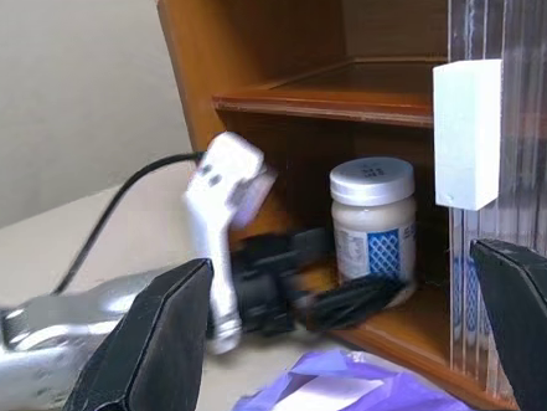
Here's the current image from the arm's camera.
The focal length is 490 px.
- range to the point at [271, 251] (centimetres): 31.2
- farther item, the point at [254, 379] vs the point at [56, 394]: point at [254, 379]
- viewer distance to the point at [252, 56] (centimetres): 37.2
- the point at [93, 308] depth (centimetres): 26.0
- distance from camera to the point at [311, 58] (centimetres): 41.2
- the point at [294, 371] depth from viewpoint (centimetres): 22.9
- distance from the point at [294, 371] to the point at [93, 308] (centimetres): 11.3
